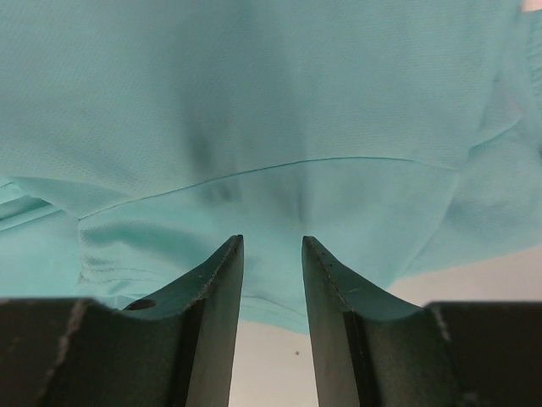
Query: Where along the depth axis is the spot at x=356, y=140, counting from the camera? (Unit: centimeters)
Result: 15.9
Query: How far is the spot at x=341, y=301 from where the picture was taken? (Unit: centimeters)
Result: 7.5
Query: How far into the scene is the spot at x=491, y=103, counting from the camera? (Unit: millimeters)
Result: 149
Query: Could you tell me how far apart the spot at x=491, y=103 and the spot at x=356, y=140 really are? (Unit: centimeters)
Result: 6.3
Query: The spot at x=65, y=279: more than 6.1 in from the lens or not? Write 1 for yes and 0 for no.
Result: 1
